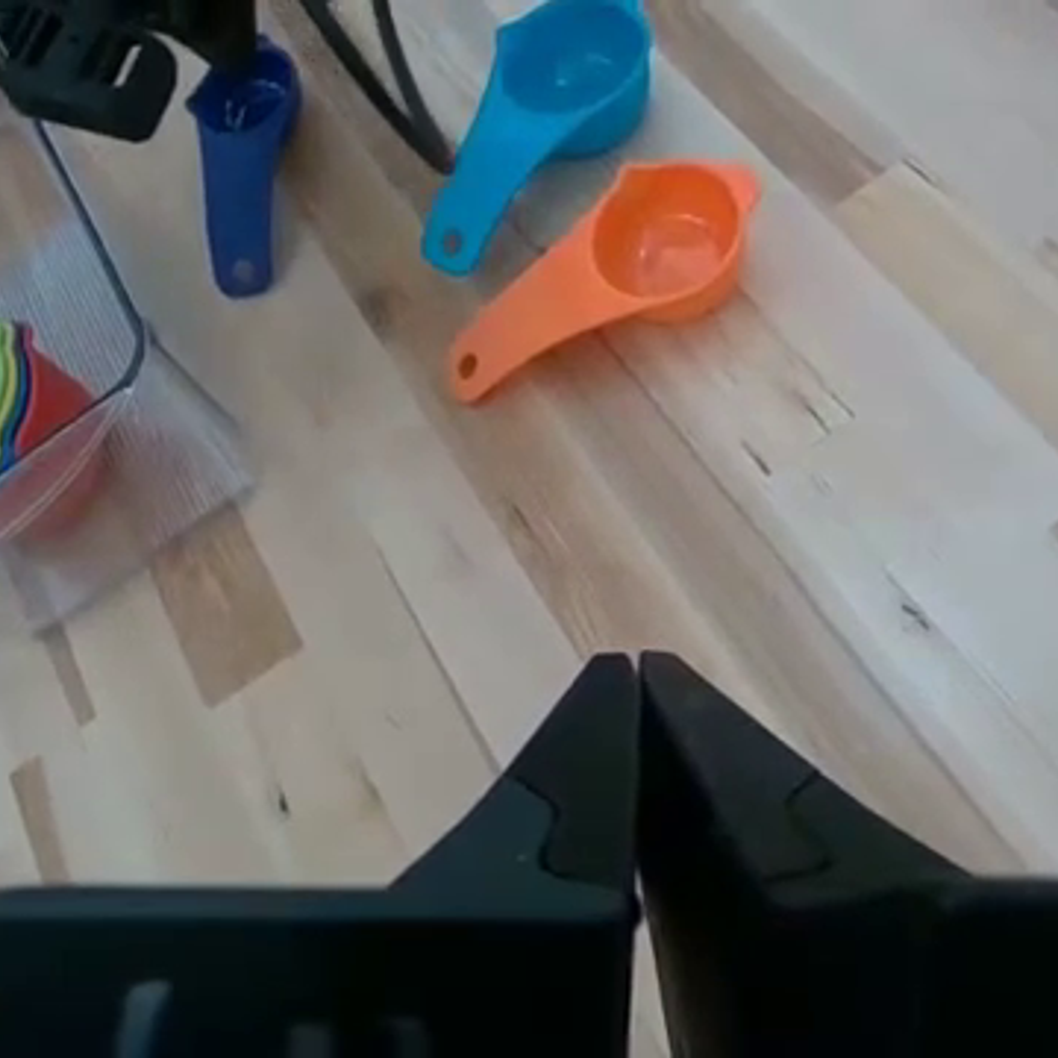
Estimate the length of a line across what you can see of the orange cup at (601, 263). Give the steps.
Real size ≈ 10.9 cm
Opposite edges: (484, 308), (753, 206)
Size in the image = √((753 − 484)² + (308 − 206)²) = 288 px
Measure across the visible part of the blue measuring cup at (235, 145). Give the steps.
Real size ≈ 10.0 cm
Opposite edges: (214, 281), (249, 63)
Size in the image = √((249 − 214)² + (281 − 63)²) = 221 px
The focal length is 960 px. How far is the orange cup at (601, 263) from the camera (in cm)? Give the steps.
Distance = focal length × real size ÷ size in the image = 960 × 10.9 ÷ 288 = 36.3 cm
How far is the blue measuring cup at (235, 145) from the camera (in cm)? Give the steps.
Distance = focal length × real size ÷ size in the image = 960 × 10.0 ÷ 221 = 43.4 cm
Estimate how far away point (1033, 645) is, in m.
0.30
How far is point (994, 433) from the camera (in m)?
0.33
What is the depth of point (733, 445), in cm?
35.3
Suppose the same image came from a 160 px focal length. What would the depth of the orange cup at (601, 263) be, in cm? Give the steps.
Distance = focal length × real size ÷ size in the image = 160 × 10.9 ÷ 288 = 6.1 cm
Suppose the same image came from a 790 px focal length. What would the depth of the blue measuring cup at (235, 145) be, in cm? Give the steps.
Distance = focal length × real size ÷ size in the image = 790 × 10.0 ÷ 221 = 35.7 cm
